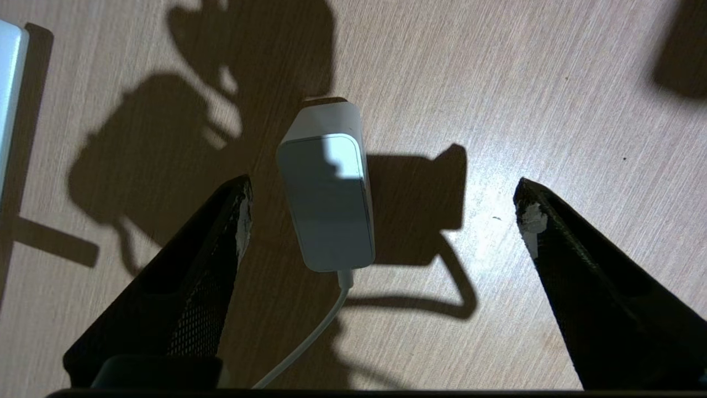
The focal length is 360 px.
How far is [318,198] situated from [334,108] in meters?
0.041

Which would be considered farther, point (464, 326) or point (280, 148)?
point (464, 326)

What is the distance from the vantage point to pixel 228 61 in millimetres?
166

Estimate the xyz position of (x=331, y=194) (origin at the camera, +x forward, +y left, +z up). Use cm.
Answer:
(12.1, 0.8, 0.3)

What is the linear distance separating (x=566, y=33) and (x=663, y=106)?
0.170 ft

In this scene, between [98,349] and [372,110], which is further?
[372,110]

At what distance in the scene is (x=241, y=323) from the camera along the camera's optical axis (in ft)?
0.631

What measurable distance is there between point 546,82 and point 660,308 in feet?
0.366

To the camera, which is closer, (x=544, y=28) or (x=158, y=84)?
(x=544, y=28)

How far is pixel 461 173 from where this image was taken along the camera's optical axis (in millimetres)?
165

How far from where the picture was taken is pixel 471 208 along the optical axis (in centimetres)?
16.8

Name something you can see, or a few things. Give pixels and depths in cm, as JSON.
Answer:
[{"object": "white adapter", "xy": [326, 194], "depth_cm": 12.1}, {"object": "wooden desk", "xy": [552, 99], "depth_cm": 15.5}]

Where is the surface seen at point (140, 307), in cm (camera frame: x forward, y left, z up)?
(7.0, 4.2, -2.0)

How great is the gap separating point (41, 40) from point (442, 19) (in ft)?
0.622

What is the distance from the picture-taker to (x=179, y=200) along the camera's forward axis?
0.596ft

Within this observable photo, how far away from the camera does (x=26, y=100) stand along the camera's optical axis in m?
0.179

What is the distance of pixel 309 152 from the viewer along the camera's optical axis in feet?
0.373

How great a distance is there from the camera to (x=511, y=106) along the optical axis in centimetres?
15.7
